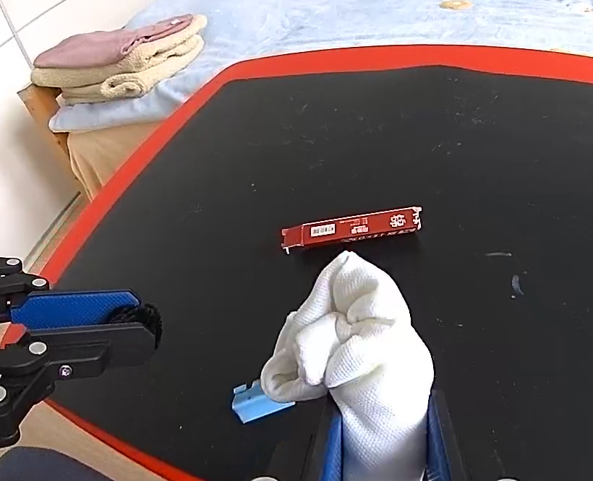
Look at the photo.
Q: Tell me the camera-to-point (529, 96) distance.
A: 371 mm
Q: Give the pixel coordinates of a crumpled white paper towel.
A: (362, 348)
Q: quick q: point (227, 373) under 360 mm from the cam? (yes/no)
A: Yes
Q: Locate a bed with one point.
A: (452, 1)
